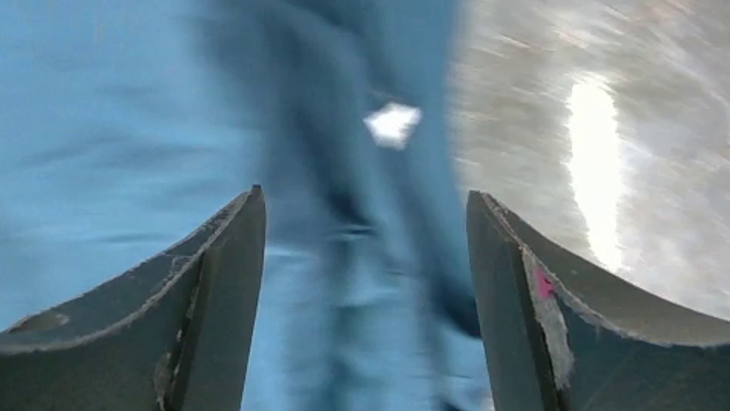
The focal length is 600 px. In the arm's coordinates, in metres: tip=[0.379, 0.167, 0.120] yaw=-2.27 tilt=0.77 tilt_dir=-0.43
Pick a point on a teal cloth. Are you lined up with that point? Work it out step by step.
Teal cloth: at (163, 13)
Where the gripper would land if it went straight down: (427, 142)
Error right in the image ~ -0.096 m
Error up in the image ~ 0.052 m
Image right, in the arm's axes = (cos(yaw), sin(yaw)) = (cos(-2.27), sin(-2.27)) = (-0.644, -0.765)
Image up, in the arm's axes = (-sin(yaw), cos(yaw)) = (0.765, -0.644)
Move = error right * image right + error up * image up = -0.096 * (-0.644, -0.765) + 0.052 * (0.765, -0.644) = (0.102, 0.040) m
Goal = tip + move = (0.379, 0.167) + (0.102, 0.040) = (0.481, 0.207) m
Length of the move = sqrt(0.102**2 + 0.040**2) = 0.110 m
Lined up (within 0.02 m)? 0.110 >= 0.02, so no
